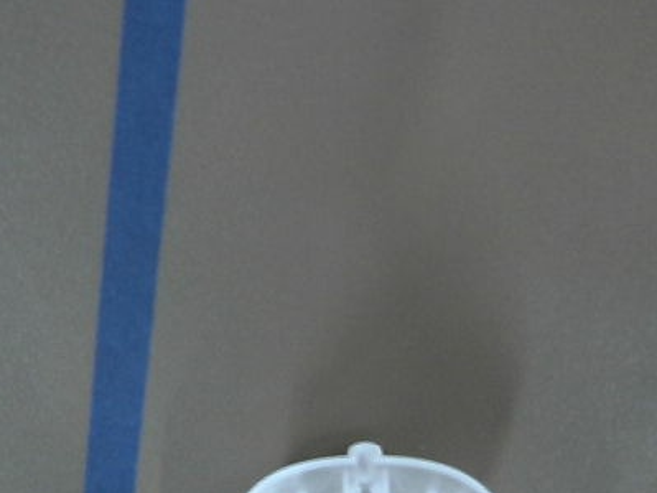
Let me know the depth of pixel column 213, row 15. [cm] Tell me briefly.
Estimated at 13.7 cm.
Range to pixel column 381, row 159 in cm? Tell me briefly.
14.3 cm from the camera.
Is pixel column 216, row 33 less than 26 cm from the camera?
Yes.
How far is pixel column 127, row 299 from me, looking through this camera in cm? Tell me briefly.
I'd say 15.2 cm.
Please tell me the depth of pixel column 624, row 401 as seen from the camera. [cm] Tell me briefly.
15.6 cm from the camera.
Tell me the distance from the viewpoint to pixel column 181, row 15. [cm] Tell me briefly.
Somewhere near 13.7 cm.
What's the distance from my viewpoint to pixel column 656, row 68 in cm? Tell me briefly.
13.8 cm or so.
What distance is there between pixel column 216, row 33 and pixel column 624, row 401 in cm? Tell me briefly.
Just about 10.8 cm.
